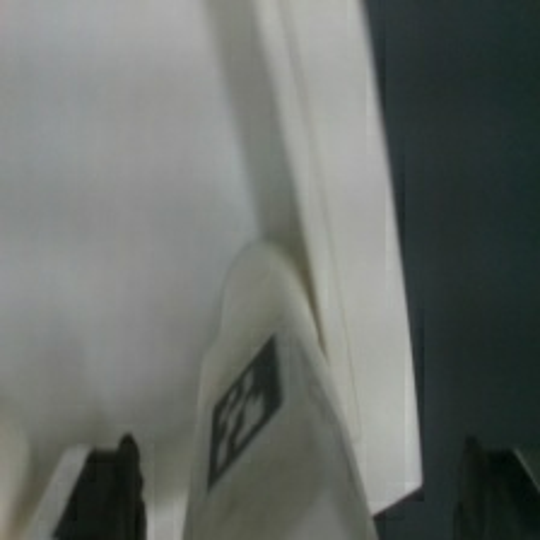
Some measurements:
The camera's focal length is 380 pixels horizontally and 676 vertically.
[request] From where this photo was taken, how far away is the spot at pixel (10,439)?
A) 11.9 inches
B) 5.7 inches
[reply] B
[request] i need the depth for the spot at pixel (22,160)
A) 1.3 inches
B) 3.2 inches
C) 5.1 inches
D) 2.0 inches
[reply] C
[request] What's the z-distance of the spot at pixel (365,160) from the camera?
A) 20.5 inches
B) 2.1 inches
C) 9.6 inches
D) 4.5 inches
[reply] D
[request] distance camera the spot at pixel (167,505)
A) 0.7 inches
B) 5.4 inches
C) 2.7 inches
D) 1.3 inches
[reply] B
[request] how far between the spot at pixel (365,160) and the spot at pixel (514,165)
A) 3.0 inches
B) 1.4 inches
[reply] A
[request] Which one is farther, camera-wise: the spot at pixel (514,165) or the spot at pixel (338,283)?
A) the spot at pixel (514,165)
B) the spot at pixel (338,283)
[reply] A
